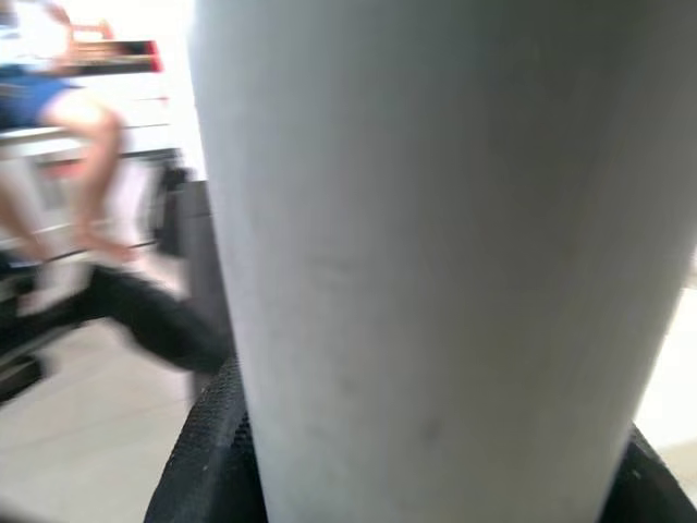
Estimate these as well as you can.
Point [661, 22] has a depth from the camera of 36mm.
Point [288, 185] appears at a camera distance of 43mm.
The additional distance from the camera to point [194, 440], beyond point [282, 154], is 21mm.
